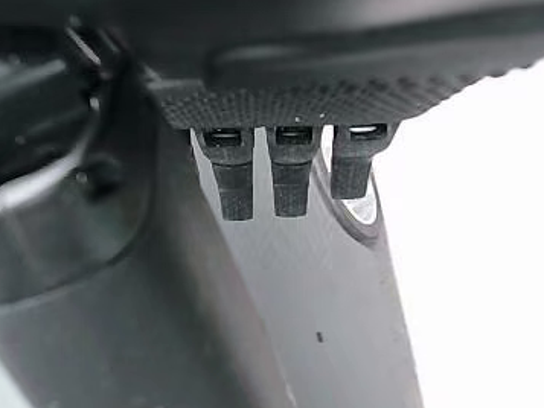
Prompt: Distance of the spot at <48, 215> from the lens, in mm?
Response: About 52mm

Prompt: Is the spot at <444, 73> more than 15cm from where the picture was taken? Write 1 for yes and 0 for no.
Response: 0

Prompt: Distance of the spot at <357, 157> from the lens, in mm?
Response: About 131mm

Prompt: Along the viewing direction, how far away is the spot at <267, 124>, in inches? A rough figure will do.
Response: About 4in

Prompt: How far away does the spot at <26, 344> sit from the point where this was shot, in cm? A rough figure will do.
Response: About 6cm

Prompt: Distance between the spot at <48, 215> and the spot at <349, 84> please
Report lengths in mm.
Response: About 45mm

